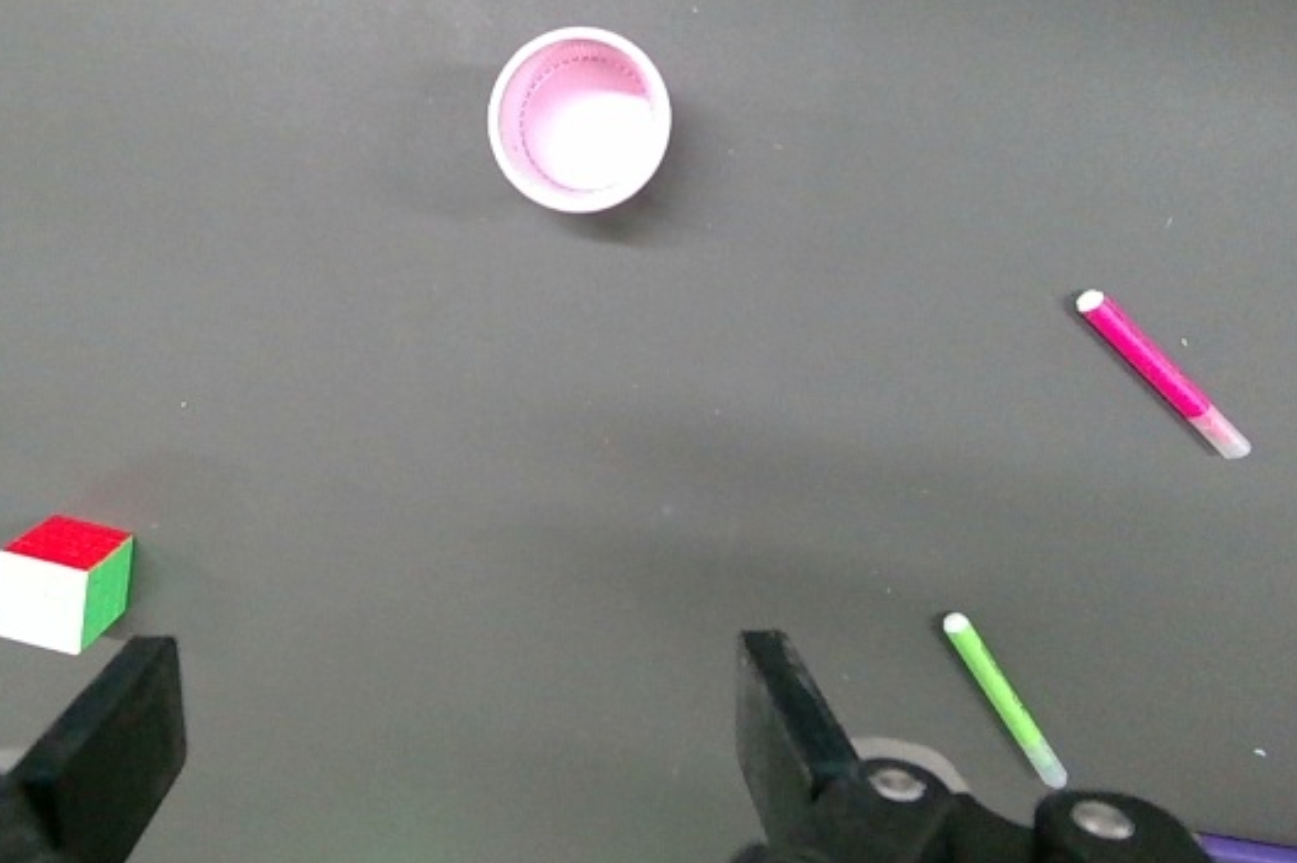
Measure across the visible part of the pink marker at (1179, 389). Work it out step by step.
Real size ≈ 13.8 cm
Edges: (1084, 294), (1245, 455)
Size in the image = √((1245 - 1084)² + (455 - 294)²) = 228 px
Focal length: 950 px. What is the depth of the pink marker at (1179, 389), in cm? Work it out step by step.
Distance from the camera = focal length · real size / size in the image = 950 · 13.8 / 228 = 57.5 cm
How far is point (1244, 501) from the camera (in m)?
0.560
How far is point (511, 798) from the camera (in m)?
0.648
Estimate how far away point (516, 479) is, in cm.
60.6
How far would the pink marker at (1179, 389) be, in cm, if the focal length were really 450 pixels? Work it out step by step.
Distance from the camera = focal length · real size / size in the image = 450 · 13.8 / 228 = 27.2 cm
